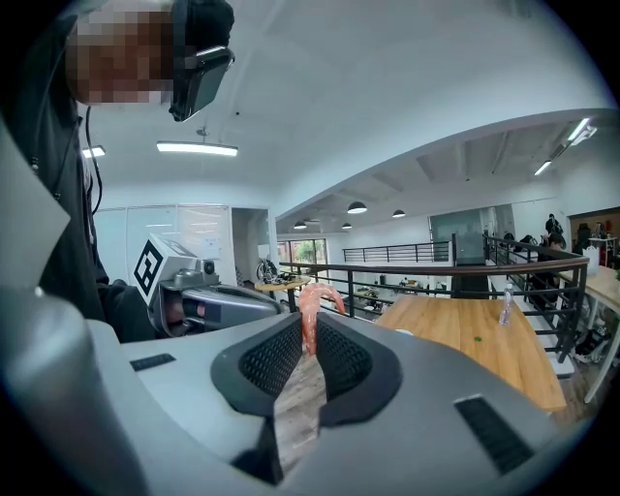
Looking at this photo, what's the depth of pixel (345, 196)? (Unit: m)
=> About 5.236 m.
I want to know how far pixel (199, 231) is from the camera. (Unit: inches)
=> About 87.3 in.
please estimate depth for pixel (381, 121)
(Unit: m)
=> About 1.123 m.
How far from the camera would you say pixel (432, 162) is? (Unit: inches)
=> About 121.3 in.
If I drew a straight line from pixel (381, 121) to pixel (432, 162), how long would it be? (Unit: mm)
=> About 3591 mm.
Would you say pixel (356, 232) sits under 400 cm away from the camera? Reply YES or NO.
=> NO.
